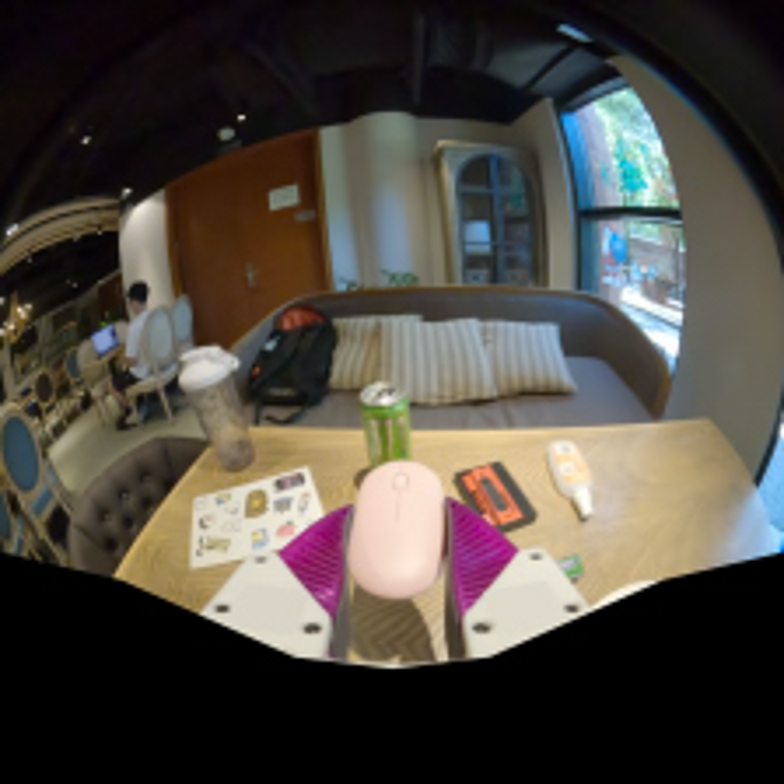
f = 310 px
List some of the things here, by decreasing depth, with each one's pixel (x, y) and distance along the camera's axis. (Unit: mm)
small green object: [397, 278], 2198 mm
glass door cabinet: [488, 194], 1983 mm
striped pillow: [358, 362], 1263 mm
black backpack: [292, 365], 1219 mm
striped pillow: [435, 362], 1126 mm
striped pillow: [526, 358], 1070 mm
gray sofa: [621, 376], 1026 mm
white glue bottle: [568, 467], 383 mm
sticker sheet: [229, 526], 363 mm
green soda can: [383, 407], 349 mm
small green object: [572, 565], 247 mm

